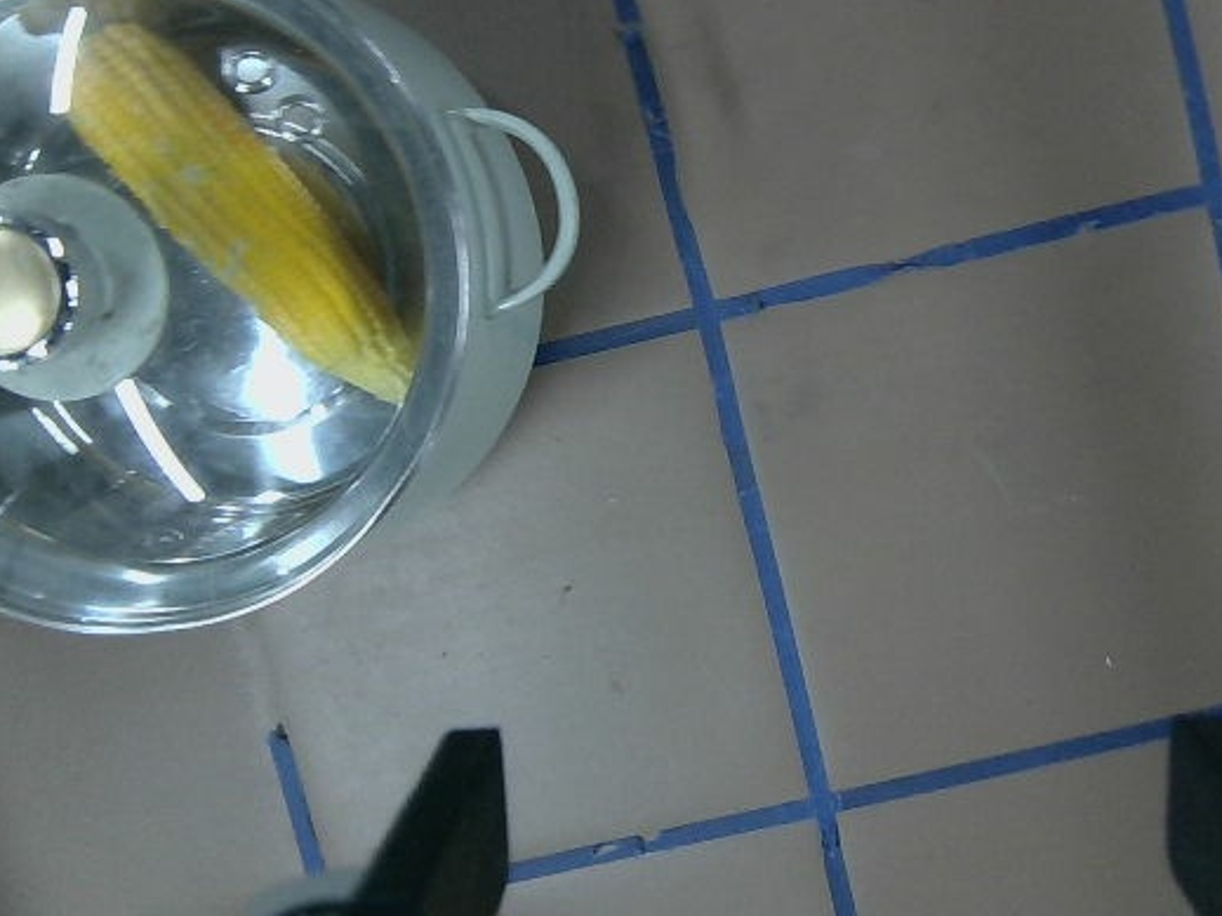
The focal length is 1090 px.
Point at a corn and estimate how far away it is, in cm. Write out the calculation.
Location: (208, 180)
Edges: (197, 260), (293, 173)
Size in pixels = √((293 - 197)² + (260 - 173)²) = 130 px
Physical size ≈ 4.8 cm
Distance from the camera = focal length · physical size / size in pixels = 1090 · 4.8 / 130 = 40.2 cm
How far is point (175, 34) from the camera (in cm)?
41.6
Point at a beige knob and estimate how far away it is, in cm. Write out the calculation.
Location: (24, 274)
Edges: (27, 236), (27, 349)
Size in pixels = 349 - 236 = 113 px
Physical size ≈ 3.2 cm
Distance from the camera = focal length · physical size / size in pixels = 1090 · 3.2 / 113 = 30.9 cm
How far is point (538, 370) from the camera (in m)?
0.500
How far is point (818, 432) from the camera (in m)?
0.502
